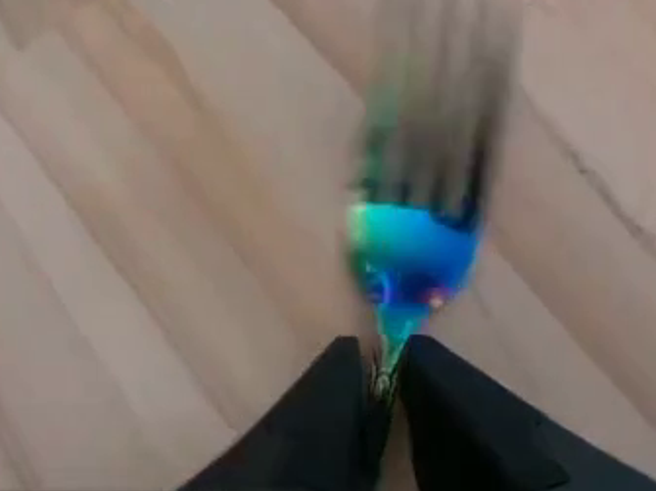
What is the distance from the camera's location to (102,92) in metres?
0.11

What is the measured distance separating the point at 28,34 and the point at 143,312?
0.179ft

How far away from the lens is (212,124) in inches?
4.15

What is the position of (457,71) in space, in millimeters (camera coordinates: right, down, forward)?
(21, -28, 102)

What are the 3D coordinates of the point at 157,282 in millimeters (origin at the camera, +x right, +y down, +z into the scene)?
(-27, 6, 101)

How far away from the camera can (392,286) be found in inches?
3.53

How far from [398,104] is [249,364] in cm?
4.7

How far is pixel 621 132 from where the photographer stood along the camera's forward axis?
9.9 centimetres

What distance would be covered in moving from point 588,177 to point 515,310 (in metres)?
0.02

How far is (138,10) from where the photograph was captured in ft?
0.36

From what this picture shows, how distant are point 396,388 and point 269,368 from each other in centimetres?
2.0

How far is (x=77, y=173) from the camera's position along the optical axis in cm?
10.6

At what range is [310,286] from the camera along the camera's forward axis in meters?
0.10

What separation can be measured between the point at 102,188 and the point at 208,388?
0.04 m

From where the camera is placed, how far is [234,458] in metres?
0.06

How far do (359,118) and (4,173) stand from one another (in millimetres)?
61

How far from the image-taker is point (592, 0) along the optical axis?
103 mm

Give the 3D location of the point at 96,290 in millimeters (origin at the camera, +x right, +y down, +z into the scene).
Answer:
(-37, 7, 102)
